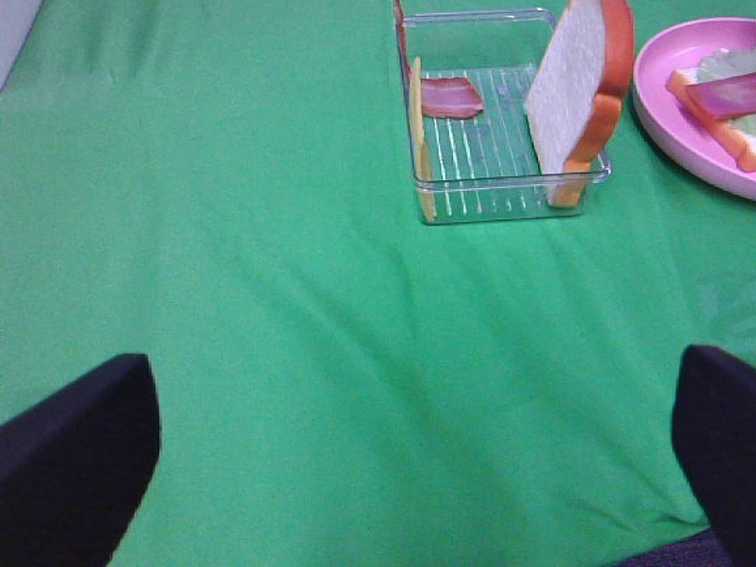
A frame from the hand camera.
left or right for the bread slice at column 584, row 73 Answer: Right.
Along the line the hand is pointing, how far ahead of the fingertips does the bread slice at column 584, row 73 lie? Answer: Around 31.8 cm.
